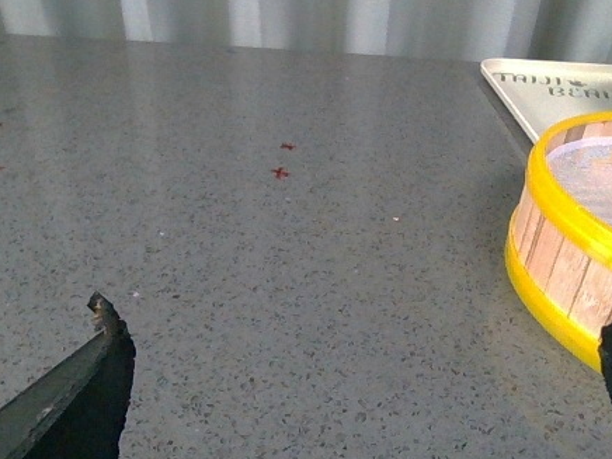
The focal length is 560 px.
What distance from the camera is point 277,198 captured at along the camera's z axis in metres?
0.389

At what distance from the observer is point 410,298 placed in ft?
0.988

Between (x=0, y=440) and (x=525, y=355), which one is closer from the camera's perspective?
(x=0, y=440)

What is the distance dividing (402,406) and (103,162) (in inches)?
11.84

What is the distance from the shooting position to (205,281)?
1.007ft

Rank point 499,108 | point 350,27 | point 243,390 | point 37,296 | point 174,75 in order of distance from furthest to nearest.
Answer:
1. point 350,27
2. point 174,75
3. point 499,108
4. point 37,296
5. point 243,390

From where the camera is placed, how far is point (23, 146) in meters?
0.447

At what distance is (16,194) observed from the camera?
1.248 feet

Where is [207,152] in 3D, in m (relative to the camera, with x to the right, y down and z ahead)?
(-0.079, -0.062, 0.451)

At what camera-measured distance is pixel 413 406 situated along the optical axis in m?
0.239

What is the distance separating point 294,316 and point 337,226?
93 mm

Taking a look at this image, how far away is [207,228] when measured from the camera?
0.354 metres

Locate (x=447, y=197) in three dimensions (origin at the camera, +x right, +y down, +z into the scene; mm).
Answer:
(101, -23, 401)

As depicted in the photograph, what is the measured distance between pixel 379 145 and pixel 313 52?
304 mm

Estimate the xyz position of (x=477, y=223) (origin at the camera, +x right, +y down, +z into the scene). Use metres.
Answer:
(0.114, -0.004, 0.371)

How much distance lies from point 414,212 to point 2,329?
25.4 cm

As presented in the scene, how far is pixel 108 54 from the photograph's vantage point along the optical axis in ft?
2.265

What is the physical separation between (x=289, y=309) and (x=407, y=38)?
20.60 inches

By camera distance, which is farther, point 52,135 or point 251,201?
point 52,135

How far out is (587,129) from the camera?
1.184 feet

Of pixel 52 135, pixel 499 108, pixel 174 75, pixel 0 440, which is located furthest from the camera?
pixel 174 75

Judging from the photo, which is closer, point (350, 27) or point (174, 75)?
point (174, 75)

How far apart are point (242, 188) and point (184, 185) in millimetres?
41
